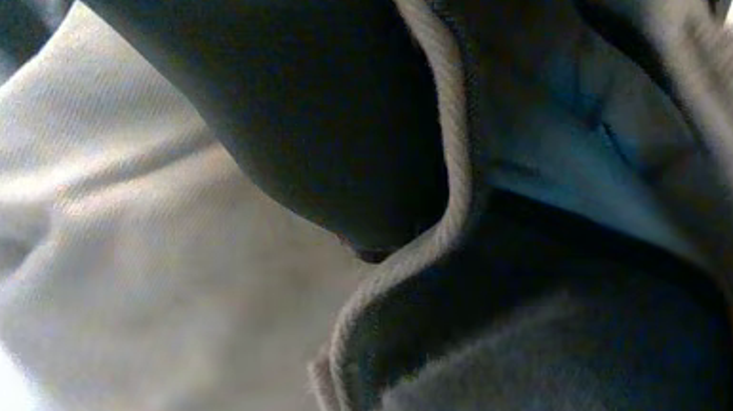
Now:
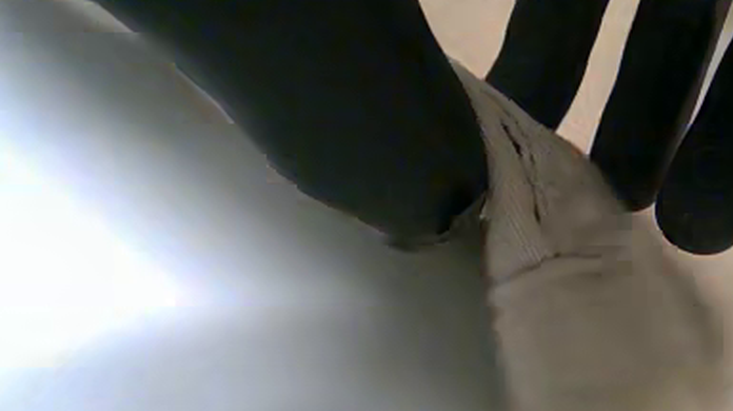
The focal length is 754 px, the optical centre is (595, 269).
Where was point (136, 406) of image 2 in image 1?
out of view
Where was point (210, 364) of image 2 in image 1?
out of view
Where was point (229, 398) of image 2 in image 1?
out of view
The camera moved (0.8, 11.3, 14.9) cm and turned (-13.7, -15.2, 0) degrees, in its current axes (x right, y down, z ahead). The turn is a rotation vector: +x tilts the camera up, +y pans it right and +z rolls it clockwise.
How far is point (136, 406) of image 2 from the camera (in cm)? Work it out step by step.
In image 1: out of view, so can't triangulate
Depth by eye: about 14.5 cm
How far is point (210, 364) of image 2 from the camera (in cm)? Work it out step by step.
In image 1: out of view, so can't triangulate
Depth by eye: about 15.9 cm
